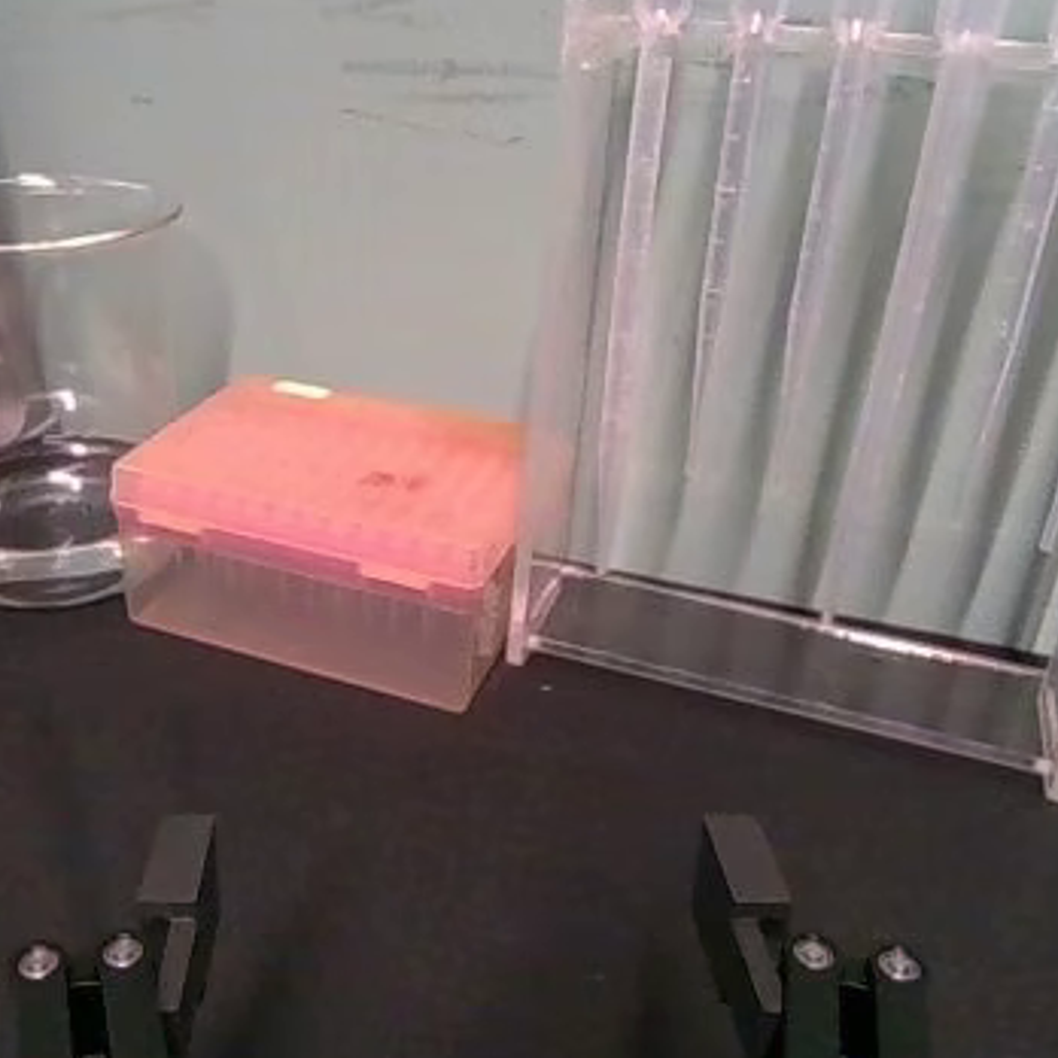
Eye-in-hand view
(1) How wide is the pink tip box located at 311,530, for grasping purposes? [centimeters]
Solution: The pink tip box located at 311,530: about 11.8 cm.
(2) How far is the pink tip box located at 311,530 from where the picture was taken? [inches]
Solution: About 13.1 in from the camera.
